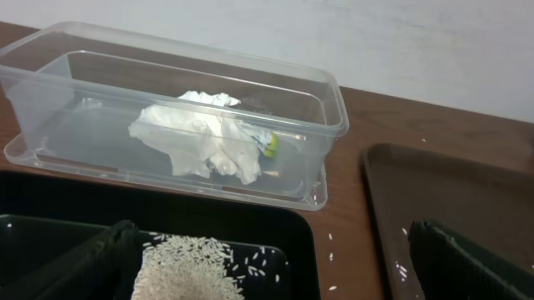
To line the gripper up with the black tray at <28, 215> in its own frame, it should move 205 millimeters left and 114 millimeters down.
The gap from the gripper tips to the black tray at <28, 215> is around 269 millimeters.
